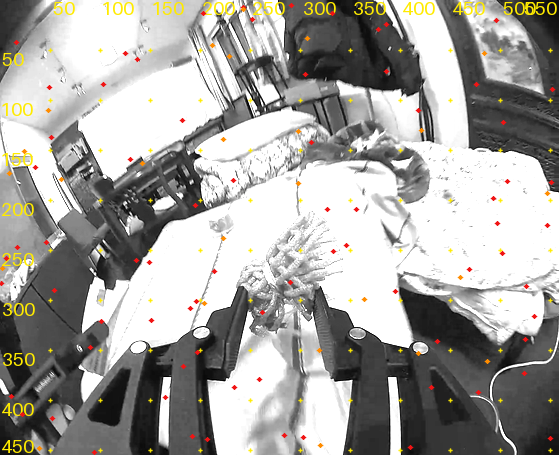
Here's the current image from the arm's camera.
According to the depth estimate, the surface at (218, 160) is 104 cm from the camera.
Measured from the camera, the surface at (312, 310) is 11 cm away.
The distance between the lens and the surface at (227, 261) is 32 cm.
